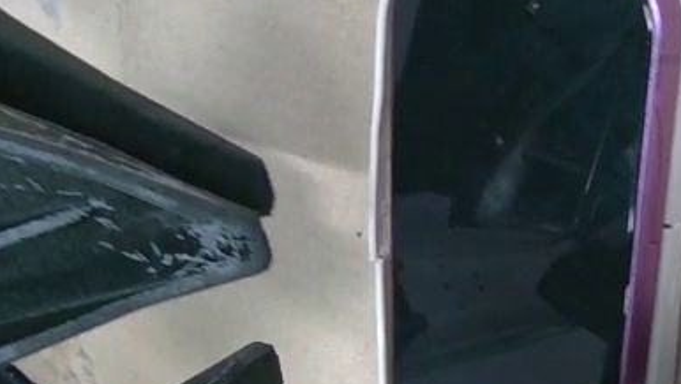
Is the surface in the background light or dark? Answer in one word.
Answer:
Light
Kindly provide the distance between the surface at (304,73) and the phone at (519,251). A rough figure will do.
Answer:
9 centimeters
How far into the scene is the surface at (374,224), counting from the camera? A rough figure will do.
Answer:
19 centimeters
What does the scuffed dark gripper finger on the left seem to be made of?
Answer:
It seems to be made of dark plastic.
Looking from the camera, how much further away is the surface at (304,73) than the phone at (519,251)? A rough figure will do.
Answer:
7 centimeters
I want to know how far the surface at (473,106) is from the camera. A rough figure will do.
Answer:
15 centimeters
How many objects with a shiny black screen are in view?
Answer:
There is one object with a shiny black screen.
